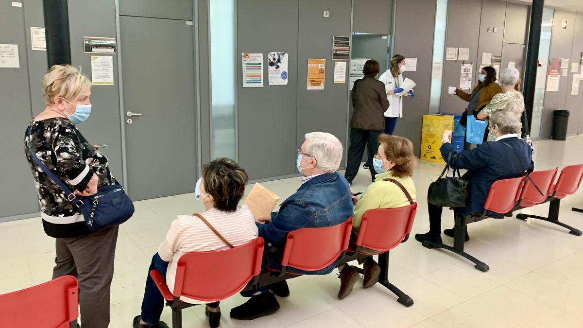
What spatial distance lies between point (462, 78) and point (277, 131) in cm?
427

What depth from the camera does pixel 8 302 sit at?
4.97 ft

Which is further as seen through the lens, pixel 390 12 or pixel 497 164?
pixel 390 12

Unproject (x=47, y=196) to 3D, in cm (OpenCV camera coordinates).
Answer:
(-113, 15, 210)

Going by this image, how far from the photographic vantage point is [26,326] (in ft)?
5.25

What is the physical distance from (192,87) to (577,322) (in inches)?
173

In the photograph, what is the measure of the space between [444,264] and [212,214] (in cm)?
229

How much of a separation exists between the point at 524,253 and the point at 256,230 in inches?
107

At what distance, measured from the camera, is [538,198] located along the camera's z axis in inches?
159

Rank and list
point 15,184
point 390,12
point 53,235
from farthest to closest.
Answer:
point 390,12
point 15,184
point 53,235

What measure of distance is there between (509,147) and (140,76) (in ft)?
12.5

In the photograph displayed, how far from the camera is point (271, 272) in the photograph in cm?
259

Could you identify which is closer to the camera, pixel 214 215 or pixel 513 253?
pixel 214 215

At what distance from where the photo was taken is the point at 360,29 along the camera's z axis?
6.85m

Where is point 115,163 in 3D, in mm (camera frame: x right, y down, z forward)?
(-1955, -5, 5031)

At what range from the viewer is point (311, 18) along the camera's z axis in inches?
245

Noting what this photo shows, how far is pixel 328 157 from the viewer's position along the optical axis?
2.55 metres

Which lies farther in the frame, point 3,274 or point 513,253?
point 513,253

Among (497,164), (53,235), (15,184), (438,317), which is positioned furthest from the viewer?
(15,184)

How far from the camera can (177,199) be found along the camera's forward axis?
211 inches

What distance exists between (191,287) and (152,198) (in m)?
3.45

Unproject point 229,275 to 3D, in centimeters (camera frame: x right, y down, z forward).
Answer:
(-30, 54, 219)

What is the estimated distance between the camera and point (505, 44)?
29.8 feet
